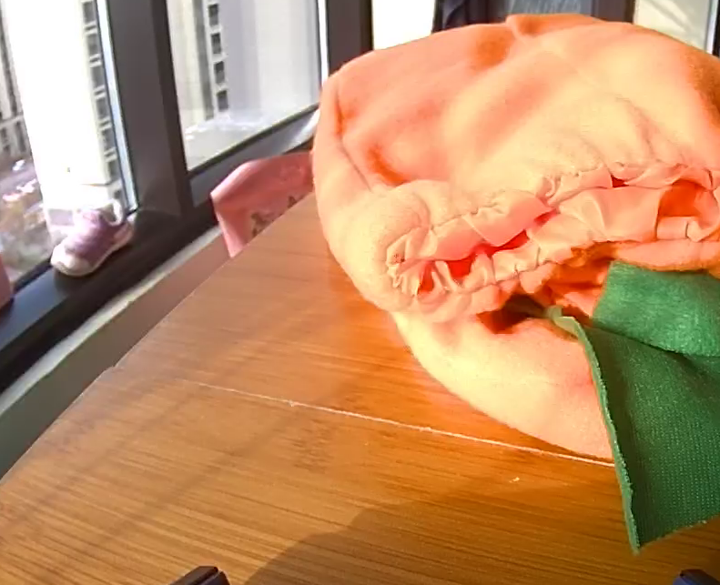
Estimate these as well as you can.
From this vantage point, how far off is pixel (59, 65)?
[1] 96 centimetres [2] 64 centimetres
[1] 96 centimetres
Is it more than 73 centimetres from the camera to pixel (46, 280)?
[1] No [2] Yes
[2] Yes
What is the distance between the camera and pixel (705, 168)?
[1] 62 centimetres [2] 33 centimetres [3] 17 centimetres [4] 118 centimetres
[3] 17 centimetres
Distance of pixel (159, 428) from the lens?
[1] 36 centimetres [2] 22 centimetres [3] 13 centimetres [4] 61 centimetres
[2] 22 centimetres
Depth of pixel (258, 288) from the viewer?
[1] 29 centimetres [2] 72 centimetres [3] 46 centimetres [4] 114 centimetres
[1] 29 centimetres
Could you estimate how much farther pixel (358, 43) is from the camera than pixel (428, 429)?
[1] 140 centimetres [2] 425 centimetres [3] 244 centimetres
[1] 140 centimetres
